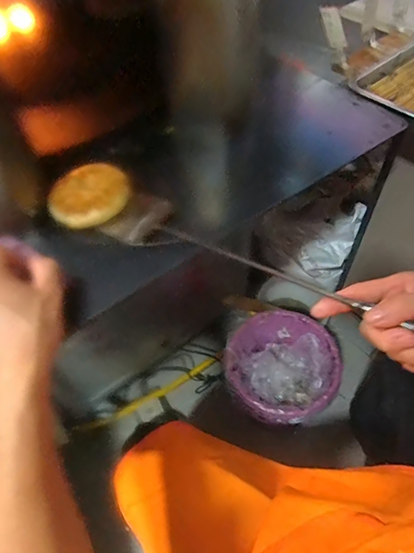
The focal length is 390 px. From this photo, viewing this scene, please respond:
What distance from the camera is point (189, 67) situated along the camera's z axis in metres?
0.897

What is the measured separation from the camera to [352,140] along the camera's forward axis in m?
0.862

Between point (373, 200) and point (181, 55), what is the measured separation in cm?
56.1

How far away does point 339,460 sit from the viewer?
1.069 metres

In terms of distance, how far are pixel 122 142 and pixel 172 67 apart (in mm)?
241

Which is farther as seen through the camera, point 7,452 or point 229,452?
point 229,452

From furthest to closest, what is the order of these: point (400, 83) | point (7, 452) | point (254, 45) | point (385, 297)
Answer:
point (254, 45) → point (400, 83) → point (385, 297) → point (7, 452)

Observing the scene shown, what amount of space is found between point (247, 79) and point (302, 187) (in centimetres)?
30.0

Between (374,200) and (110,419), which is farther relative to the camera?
(110,419)

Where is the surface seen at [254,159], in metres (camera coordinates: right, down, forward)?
(0.127, -0.309, 1.025)

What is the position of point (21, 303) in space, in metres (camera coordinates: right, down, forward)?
(-0.162, 0.024, 0.337)

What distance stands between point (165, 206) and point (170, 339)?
76.4cm

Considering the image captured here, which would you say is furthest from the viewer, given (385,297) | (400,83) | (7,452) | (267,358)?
(267,358)

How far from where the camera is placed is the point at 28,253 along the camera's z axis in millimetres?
419

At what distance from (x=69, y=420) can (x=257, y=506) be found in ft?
2.105

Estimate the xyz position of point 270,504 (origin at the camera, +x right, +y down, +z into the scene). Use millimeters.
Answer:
(82, 296, 502)

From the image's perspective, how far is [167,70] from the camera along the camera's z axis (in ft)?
2.979

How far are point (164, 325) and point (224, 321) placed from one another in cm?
19.4

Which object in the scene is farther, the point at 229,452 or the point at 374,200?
the point at 374,200

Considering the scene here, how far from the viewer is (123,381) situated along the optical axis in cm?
109.2

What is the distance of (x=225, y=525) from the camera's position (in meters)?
0.462

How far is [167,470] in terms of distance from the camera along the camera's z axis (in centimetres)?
49.1

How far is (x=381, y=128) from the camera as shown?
796mm
